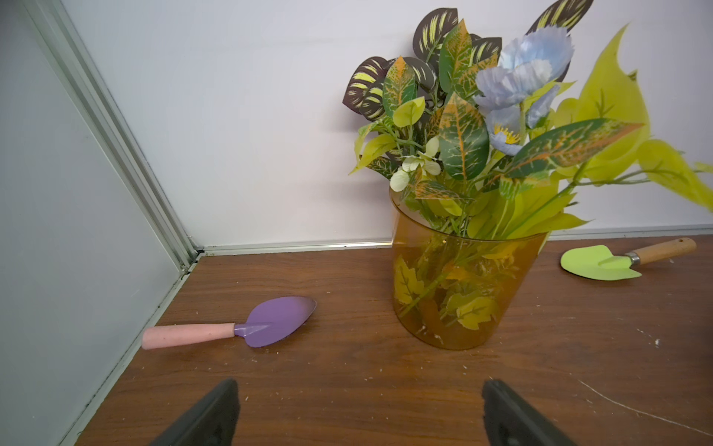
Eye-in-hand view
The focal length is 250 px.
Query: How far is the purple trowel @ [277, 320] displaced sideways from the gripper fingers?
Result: 109 mm to the left or so.
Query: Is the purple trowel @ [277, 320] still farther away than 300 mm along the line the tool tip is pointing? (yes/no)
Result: no
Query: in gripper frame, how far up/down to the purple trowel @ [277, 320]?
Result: Move the gripper 160 mm down.
